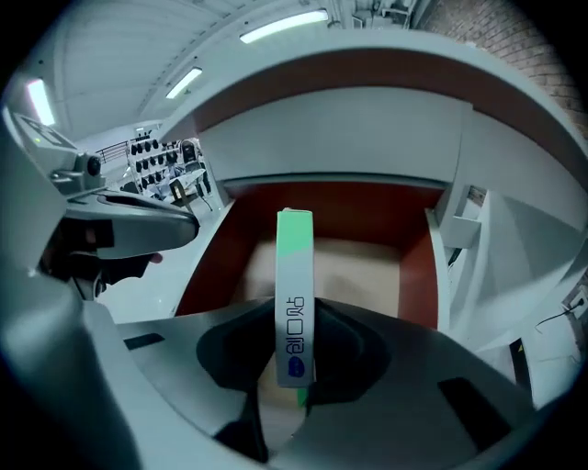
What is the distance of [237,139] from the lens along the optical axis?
0.539ft

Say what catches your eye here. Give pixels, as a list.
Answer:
- open drawer (414, 285)

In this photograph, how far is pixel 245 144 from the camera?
168 millimetres

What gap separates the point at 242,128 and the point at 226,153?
2.00 inches

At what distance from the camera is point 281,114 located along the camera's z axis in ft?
0.430

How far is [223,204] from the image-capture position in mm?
240

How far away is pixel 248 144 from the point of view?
167 millimetres

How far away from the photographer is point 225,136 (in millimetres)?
163

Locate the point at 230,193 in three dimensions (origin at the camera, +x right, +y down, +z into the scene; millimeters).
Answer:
(-119, -68, 239)

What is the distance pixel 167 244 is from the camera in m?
0.094

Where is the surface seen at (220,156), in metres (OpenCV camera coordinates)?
(-0.117, -0.116, 0.189)

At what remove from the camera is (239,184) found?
219 millimetres
